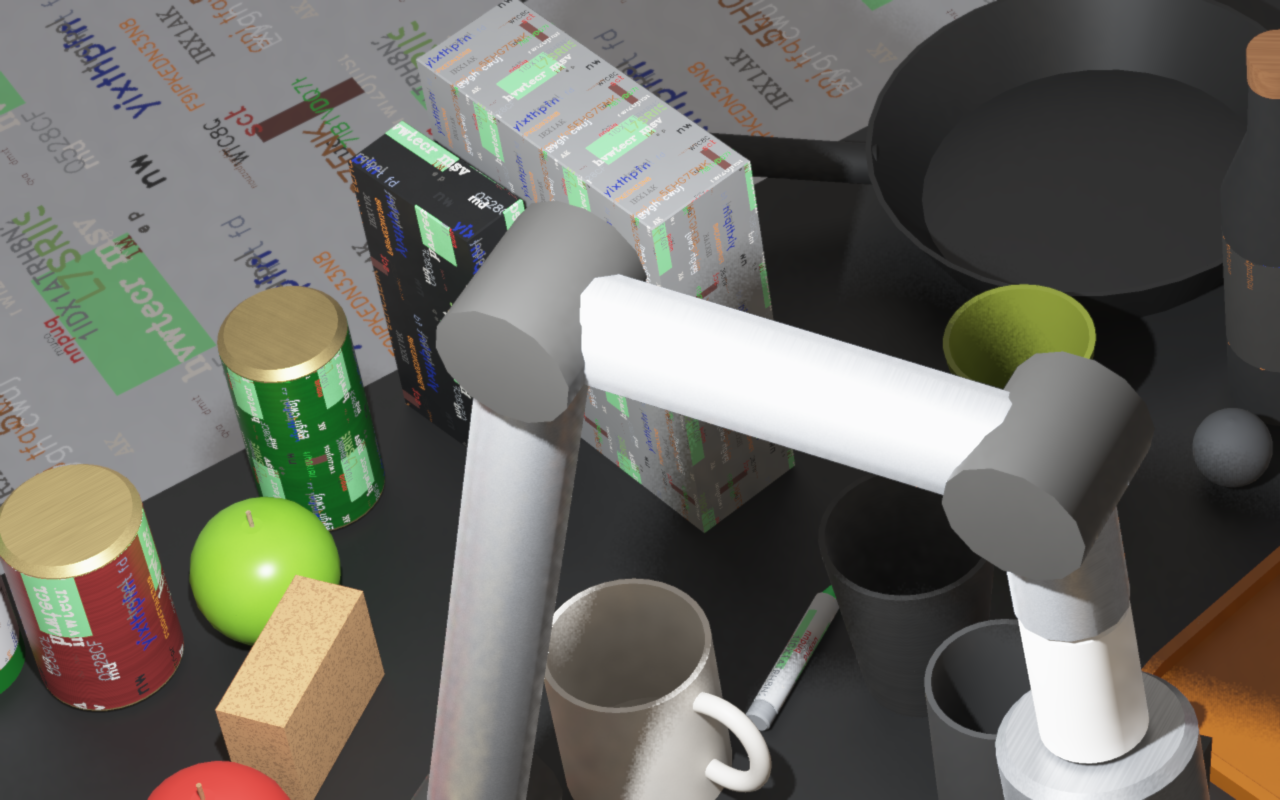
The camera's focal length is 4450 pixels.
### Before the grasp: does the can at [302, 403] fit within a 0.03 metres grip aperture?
no

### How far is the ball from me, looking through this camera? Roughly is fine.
2.2 metres

